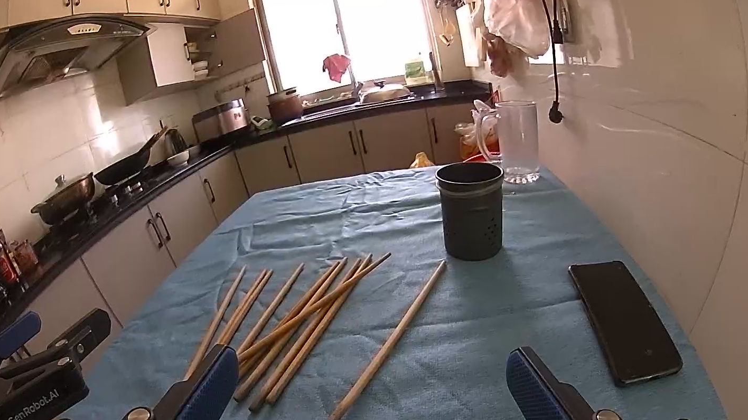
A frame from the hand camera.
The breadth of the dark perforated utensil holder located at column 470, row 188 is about seventy-one millimetres.
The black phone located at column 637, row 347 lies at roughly two hundred two millimetres from the camera.
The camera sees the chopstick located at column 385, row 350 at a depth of two hundred seventy-nine millimetres.
